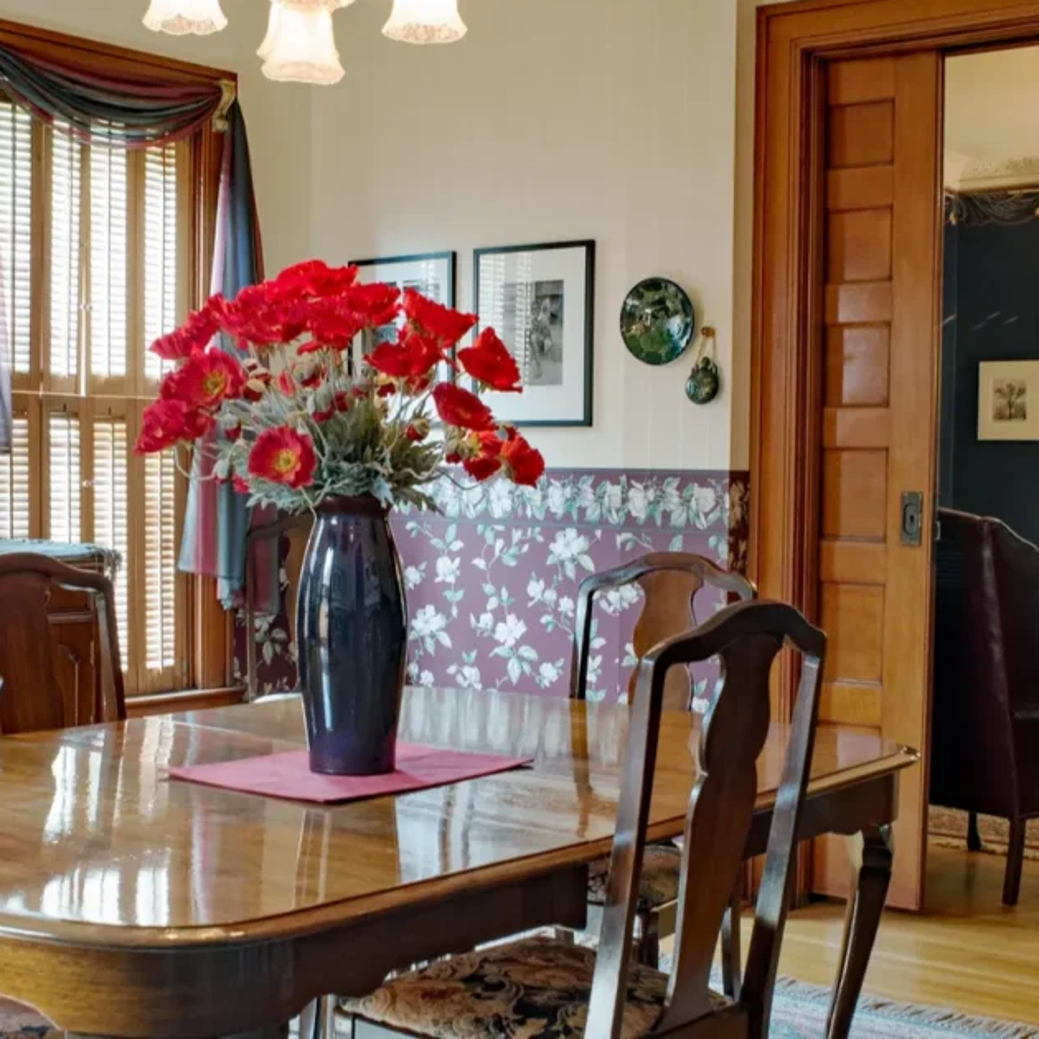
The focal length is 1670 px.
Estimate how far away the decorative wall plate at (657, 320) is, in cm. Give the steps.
Edge pixels: (657, 276), (657, 365)
True size ≈ 24.9 cm
Size in pixels = 365 − 276 = 89 px
Depth = focal length × true size / size in pixels = 1670 × 24.9 / 89 = 467.2 cm
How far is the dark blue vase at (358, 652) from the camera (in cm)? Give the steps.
Edge pixels: (351, 497), (351, 776)
True size ≈ 37.9 cm
Size in pixels = 776 − 497 = 279 px
Depth = focal length × true size / size in pixels = 1670 × 37.9 / 279 = 226.9 cm
